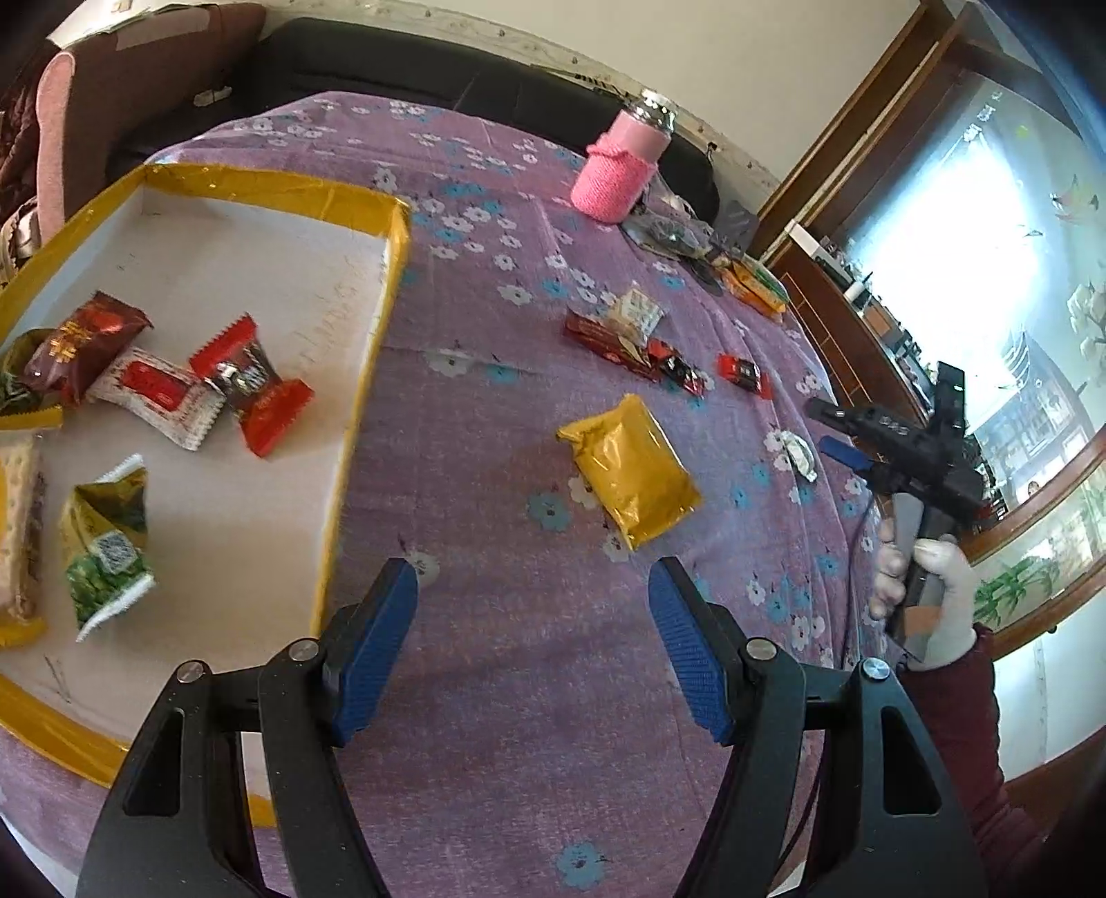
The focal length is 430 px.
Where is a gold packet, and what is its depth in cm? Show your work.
Location: (629, 478)
Edges: (598, 414), (668, 529)
Size in the image = sqrt((668 - 598)**2 + (529 - 414)**2) = 135 px
Physical size ~ 7.0 cm
Distance from the camera = focal length * physical size / size in the image = 430 * 7.0 / 135 = 22.3 cm
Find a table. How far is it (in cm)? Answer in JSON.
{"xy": [526, 760], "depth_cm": 13.4}
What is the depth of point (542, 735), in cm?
14.3
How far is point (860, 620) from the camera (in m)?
0.282
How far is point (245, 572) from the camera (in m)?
0.126
